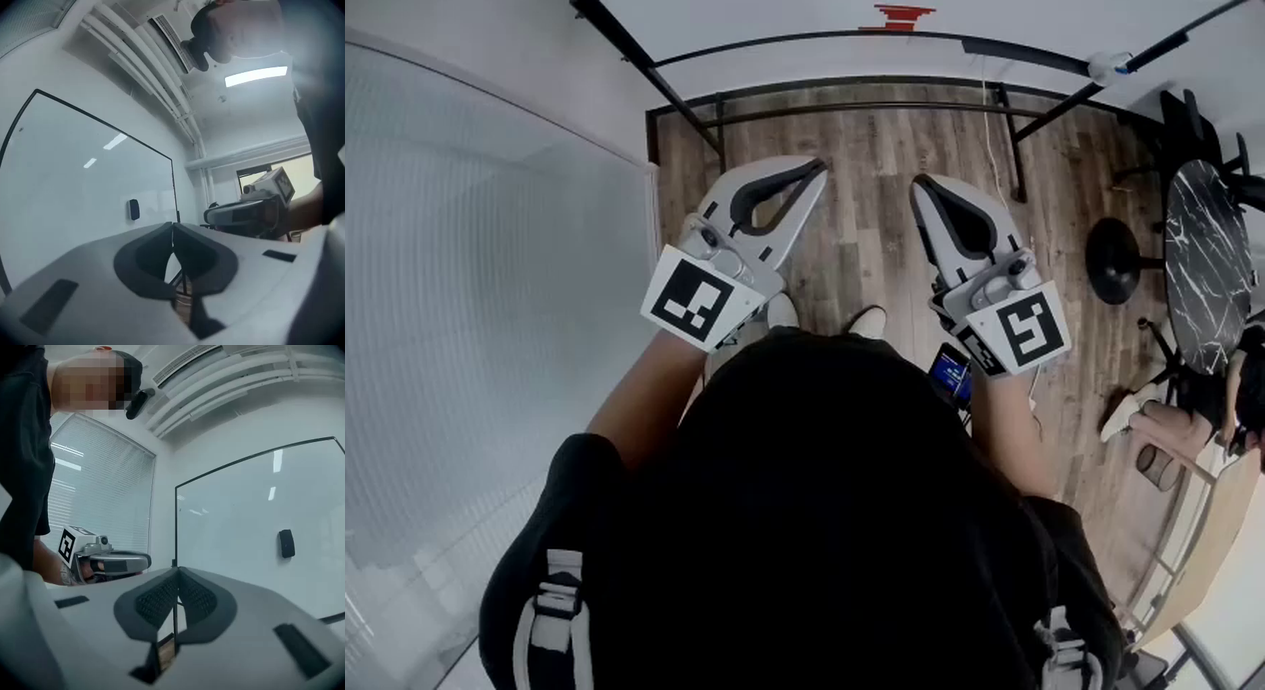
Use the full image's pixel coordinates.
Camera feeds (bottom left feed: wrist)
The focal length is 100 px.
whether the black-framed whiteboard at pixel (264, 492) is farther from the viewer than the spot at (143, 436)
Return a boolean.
false

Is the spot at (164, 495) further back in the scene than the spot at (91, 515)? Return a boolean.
true

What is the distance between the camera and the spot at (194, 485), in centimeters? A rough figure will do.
It's roughly 72 centimeters from the lens.

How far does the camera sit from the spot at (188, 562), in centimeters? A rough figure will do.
It's about 64 centimeters away.

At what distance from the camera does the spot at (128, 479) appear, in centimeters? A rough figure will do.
About 96 centimeters from the camera.

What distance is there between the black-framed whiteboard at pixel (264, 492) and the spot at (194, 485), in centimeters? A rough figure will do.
Approximately 46 centimeters.

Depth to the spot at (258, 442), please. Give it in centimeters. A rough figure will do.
It's roughly 65 centimeters from the lens.

